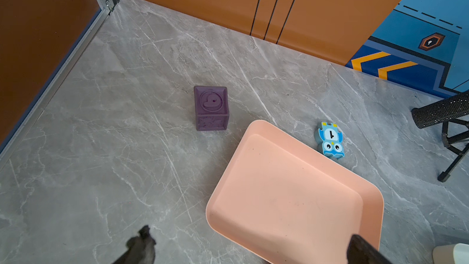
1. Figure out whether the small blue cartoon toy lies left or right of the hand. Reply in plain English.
It's right for the small blue cartoon toy.
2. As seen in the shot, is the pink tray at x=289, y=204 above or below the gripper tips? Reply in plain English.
In the shot, the pink tray at x=289, y=204 is above the gripper tips.
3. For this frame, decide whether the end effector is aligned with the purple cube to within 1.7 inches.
No
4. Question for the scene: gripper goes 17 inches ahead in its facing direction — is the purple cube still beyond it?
No
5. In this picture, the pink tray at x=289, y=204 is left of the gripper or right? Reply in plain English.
The answer is right.
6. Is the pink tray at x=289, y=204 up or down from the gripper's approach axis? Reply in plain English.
To aim directly at the pink tray at x=289, y=204, the end effector must shift, in its own frame, down.
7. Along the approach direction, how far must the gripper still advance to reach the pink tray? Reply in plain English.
The pink tray is 7.6 inches ahead.
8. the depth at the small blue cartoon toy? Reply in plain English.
The camera is 15.7 inches from the small blue cartoon toy.
